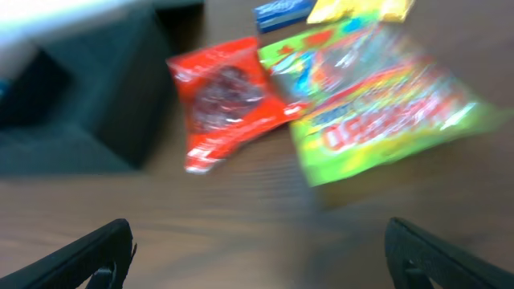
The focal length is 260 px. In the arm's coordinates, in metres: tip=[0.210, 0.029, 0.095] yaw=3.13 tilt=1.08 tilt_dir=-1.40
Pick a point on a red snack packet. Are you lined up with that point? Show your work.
Red snack packet: at (236, 108)
Going straight down, the gripper lands at: (303, 280)
Offset right in the image ≈ -0.044 m
Offset up in the image ≈ 0.143 m
Image right, in the arm's axes = (cos(yaw), sin(yaw)) = (cos(3.13), sin(3.13)) = (-1.000, 0.012)
Image up, in the arm's axes = (-sin(yaw), cos(yaw)) = (-0.012, -1.000)
Move = offset right * image right + offset up * image up = -0.044 * (-1.000, 0.012) + 0.143 * (-0.012, -1.000) = (0.042, -0.144) m
Goal = tip + move = (0.210, 0.029) + (0.042, -0.144) = (0.252, -0.115) m
Distance to move = sqrt(0.042^2 + (-0.144)^2) = 0.150 m
Lined up (within 0.02 m)? 0.150 >= 0.02, so no
